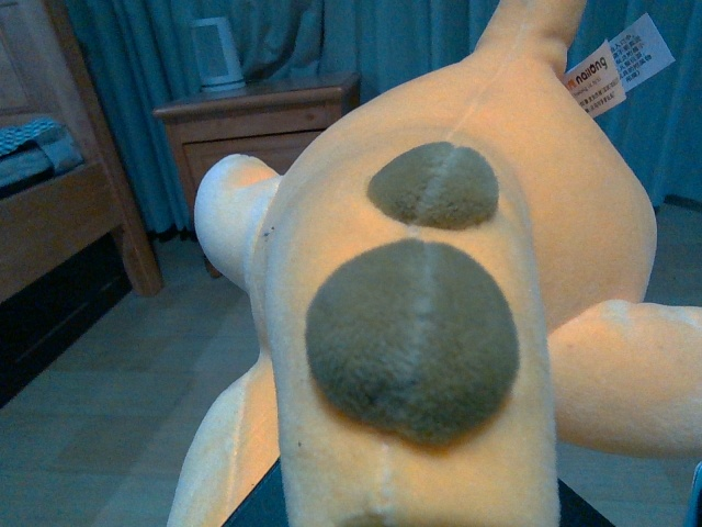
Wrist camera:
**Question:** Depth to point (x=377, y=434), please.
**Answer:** About 7.1 cm

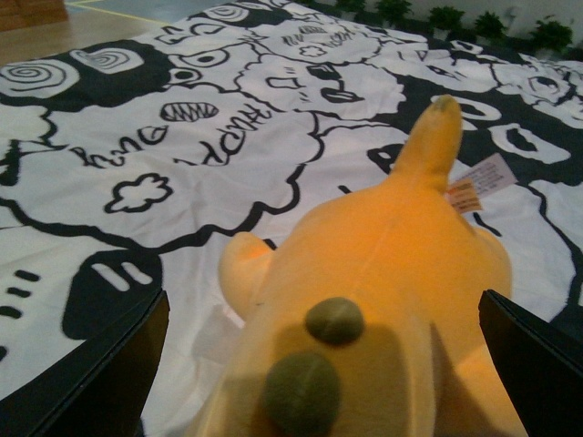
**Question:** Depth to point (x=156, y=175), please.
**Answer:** About 38.2 cm

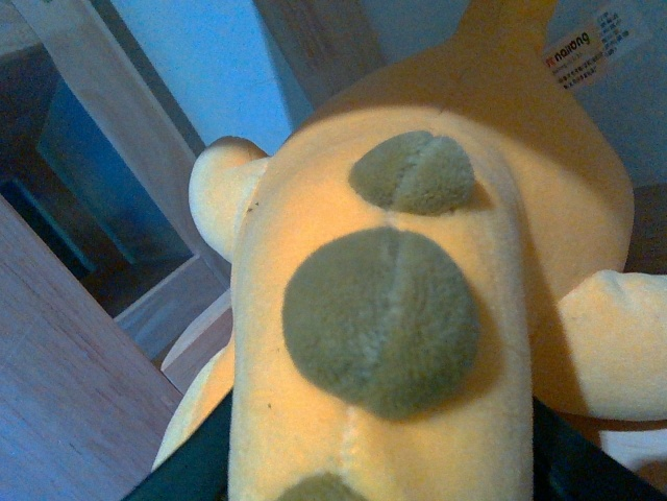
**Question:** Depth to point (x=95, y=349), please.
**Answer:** About 17.0 cm

